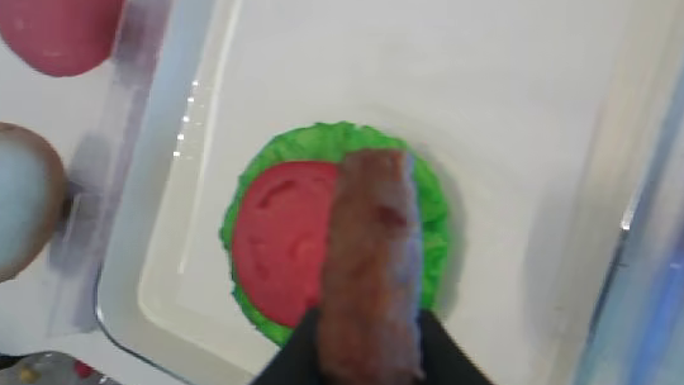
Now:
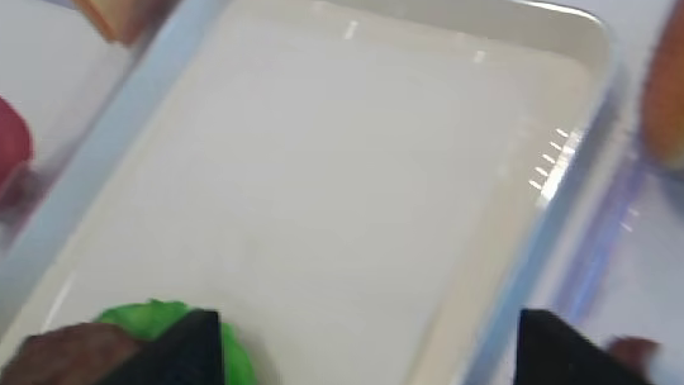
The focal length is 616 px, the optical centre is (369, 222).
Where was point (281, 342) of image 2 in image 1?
[451, 146]
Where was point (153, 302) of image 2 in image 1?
[319, 124]
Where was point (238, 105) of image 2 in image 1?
out of view
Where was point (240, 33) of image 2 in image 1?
out of view
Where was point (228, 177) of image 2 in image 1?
out of view
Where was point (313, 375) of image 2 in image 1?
[490, 173]
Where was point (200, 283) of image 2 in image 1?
[352, 98]
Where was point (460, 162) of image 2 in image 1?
out of view
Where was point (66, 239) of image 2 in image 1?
[195, 72]
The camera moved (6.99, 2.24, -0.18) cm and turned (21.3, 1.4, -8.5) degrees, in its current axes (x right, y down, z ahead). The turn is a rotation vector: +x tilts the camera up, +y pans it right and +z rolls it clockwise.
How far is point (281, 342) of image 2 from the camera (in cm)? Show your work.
Match in image 1: (451, 146)
Lens distortion: small
With the camera's turn undone = (451, 146) rotated by (-21.3, -1.4, 8.5) degrees = (431, 390)
Shift in x = 431 - 281 = 150 px
Pixels from centre = 431 - 369 = 62 px
Depth = (focal length × move right - pixels from centre × move ahead) / shift = (616 × 6.99 - 62 × (-0.18)) / 150 = (4305.84 - (-11.16)) / 150 = 4317 / 150 = 28.8 cm
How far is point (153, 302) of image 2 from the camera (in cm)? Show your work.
Match in image 1: (319, 124)
Lens distortion: small
With the camera's turn undone = (319, 124) rotated by (-21.3, -1.4, 8.5) degrees = (301, 347)
Shift in x = 301 - 153 = 148 px
Pixels from centre = 301 - 369 = -68 px
Depth = (focal length × move right - pixels from centre × move ahead) / shift = (616 × 6.99 - (-68) × (-0.18)) / 148 = (4305.84 - 12.24) / 148 = 4293.6 / 148 = 29.0 cm
